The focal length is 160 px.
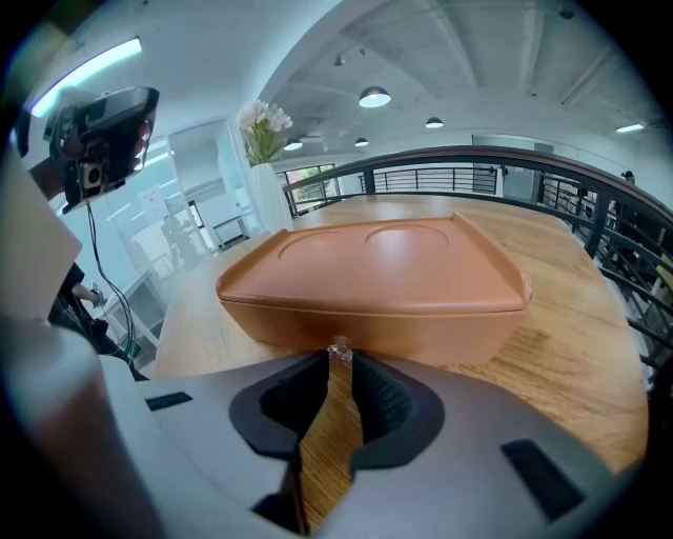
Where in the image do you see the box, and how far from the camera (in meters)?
[379, 278], 0.117 meters

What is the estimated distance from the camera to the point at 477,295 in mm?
74

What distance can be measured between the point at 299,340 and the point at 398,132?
24.497 ft

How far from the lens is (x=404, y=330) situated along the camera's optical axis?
10.4 cm

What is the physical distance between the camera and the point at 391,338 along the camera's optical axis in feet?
0.363

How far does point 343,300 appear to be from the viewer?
0.108 meters

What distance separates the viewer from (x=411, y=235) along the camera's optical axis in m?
0.151

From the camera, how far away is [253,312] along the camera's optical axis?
130 millimetres

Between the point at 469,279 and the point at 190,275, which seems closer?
the point at 469,279

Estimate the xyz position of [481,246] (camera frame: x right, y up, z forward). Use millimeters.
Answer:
(118, 21, 106)

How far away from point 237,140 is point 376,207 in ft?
10.352

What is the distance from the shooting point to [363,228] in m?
0.185

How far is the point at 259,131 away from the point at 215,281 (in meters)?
0.380

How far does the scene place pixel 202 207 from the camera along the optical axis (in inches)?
123.59

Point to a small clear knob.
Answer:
[339, 350]

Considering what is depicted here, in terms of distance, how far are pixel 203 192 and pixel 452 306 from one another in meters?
4.929

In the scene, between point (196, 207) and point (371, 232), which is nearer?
point (371, 232)

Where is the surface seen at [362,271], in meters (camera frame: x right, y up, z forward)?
(0.018, 0.000, 0.125)

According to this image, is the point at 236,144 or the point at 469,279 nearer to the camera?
the point at 469,279
